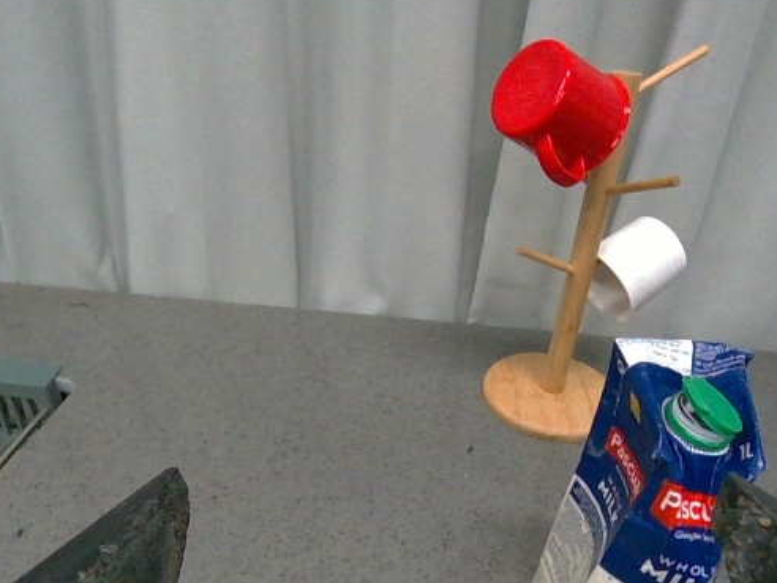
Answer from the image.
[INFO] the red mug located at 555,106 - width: 66 mm
